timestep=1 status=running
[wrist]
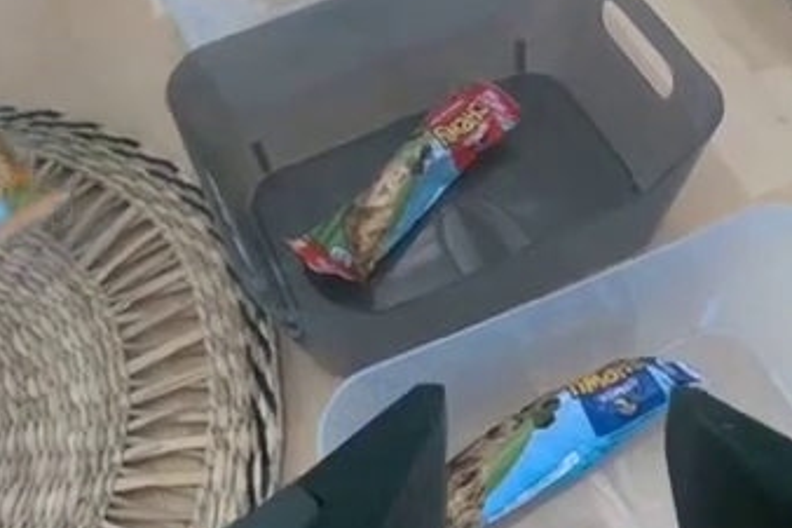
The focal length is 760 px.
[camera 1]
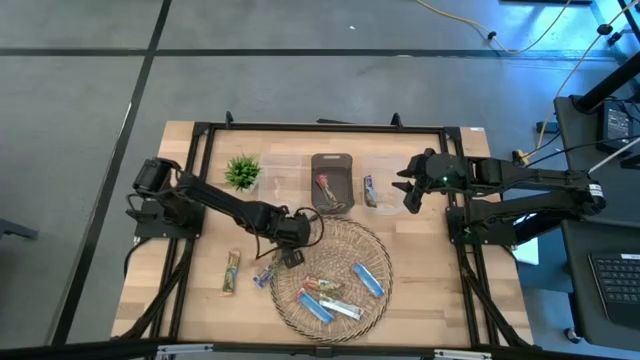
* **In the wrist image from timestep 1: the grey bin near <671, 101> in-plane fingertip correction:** 7.2 cm to the right, 2.6 cm up.
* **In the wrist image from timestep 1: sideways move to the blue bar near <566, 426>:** 2.2 cm to the right.
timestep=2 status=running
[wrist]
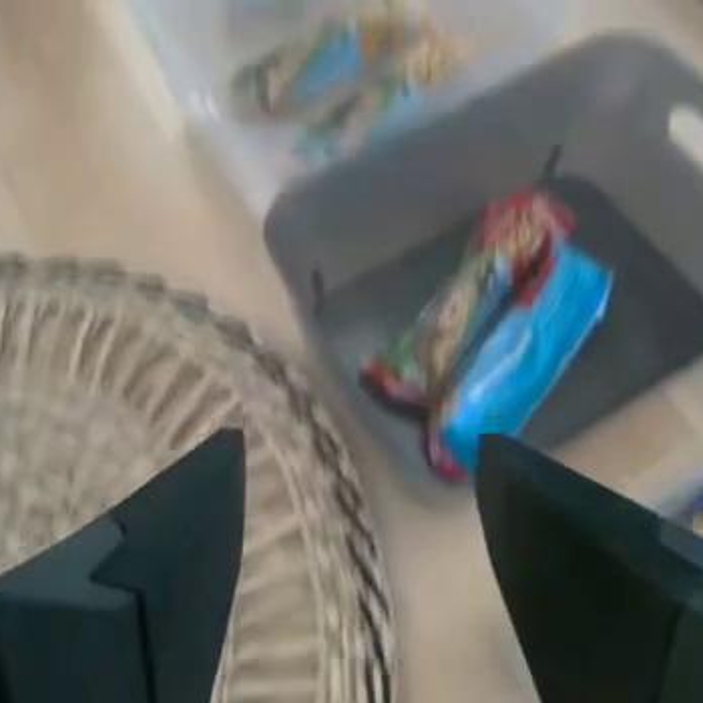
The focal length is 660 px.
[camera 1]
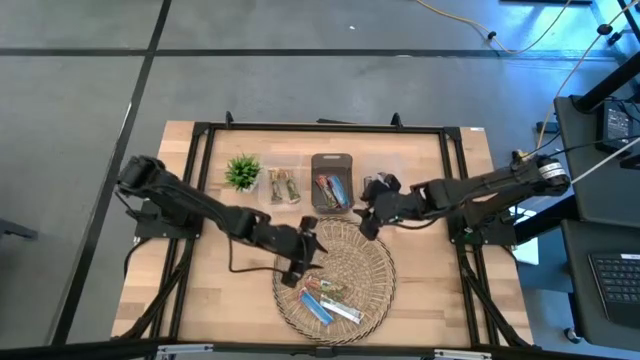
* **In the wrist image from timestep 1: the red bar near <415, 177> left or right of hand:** Left.
